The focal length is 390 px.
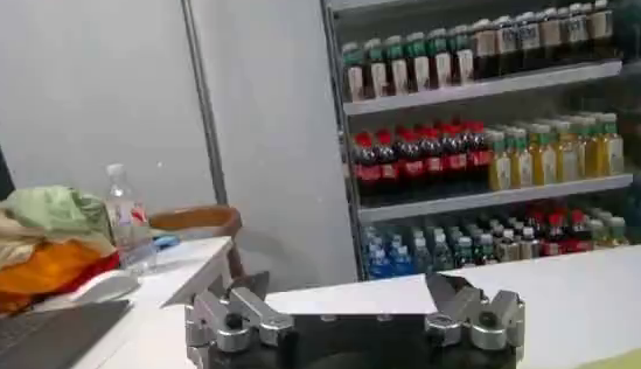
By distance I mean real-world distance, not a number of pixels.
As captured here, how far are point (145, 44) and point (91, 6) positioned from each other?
12.37 inches

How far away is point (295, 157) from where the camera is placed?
6.099ft

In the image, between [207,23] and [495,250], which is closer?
[495,250]

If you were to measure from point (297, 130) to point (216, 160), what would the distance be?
423 mm

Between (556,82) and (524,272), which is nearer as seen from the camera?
(524,272)

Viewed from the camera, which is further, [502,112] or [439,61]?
[502,112]

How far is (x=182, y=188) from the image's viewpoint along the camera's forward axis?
1936mm

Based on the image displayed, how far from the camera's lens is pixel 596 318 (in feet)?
1.28

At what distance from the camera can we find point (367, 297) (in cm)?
52.5

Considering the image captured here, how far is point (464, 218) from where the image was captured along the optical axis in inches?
58.71

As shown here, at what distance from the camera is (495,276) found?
520mm

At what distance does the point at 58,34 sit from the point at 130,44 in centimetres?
36.2

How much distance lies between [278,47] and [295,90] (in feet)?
0.70

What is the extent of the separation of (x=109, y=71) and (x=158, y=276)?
1.51 meters

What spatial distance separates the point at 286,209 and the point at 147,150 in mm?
753

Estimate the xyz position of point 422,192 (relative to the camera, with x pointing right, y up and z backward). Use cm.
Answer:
(34.7, -2.6, -131.3)

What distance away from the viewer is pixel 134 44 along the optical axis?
1.85 meters

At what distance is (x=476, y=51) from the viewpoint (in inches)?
48.90

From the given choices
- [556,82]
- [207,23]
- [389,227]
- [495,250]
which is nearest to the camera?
[556,82]

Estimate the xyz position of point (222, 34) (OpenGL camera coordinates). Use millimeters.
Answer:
(-459, 703, -1807)

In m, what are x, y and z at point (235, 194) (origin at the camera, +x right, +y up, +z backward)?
(-0.423, -0.049, -1.922)

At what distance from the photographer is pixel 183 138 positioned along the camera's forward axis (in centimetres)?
189.5

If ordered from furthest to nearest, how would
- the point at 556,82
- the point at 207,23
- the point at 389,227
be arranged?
the point at 207,23 > the point at 389,227 > the point at 556,82
